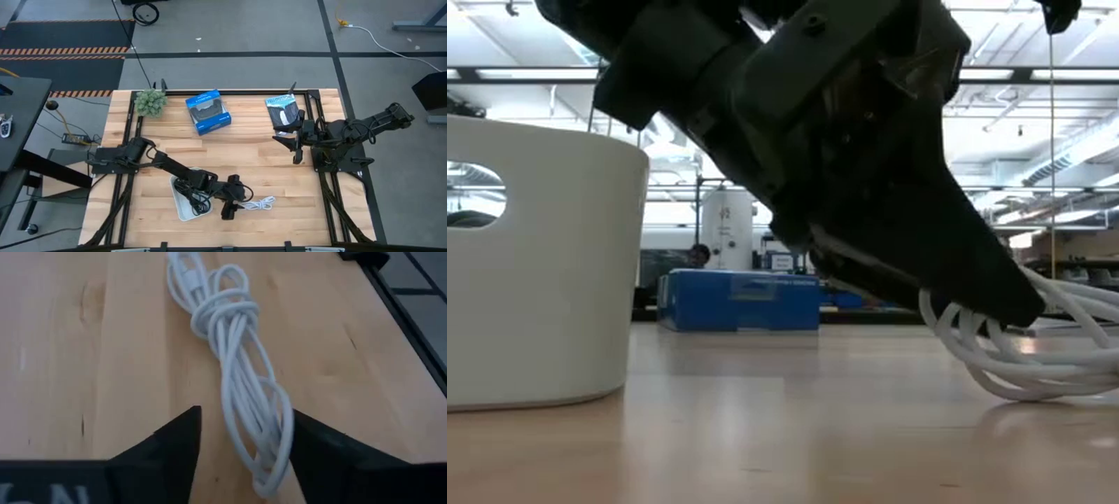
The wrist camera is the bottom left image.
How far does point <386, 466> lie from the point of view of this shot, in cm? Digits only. 6
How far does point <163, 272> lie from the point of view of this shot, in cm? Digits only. 19
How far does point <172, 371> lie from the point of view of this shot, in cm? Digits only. 15
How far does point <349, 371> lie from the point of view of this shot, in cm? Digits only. 17
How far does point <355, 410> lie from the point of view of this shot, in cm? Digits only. 16
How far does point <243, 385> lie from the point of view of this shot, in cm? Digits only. 11
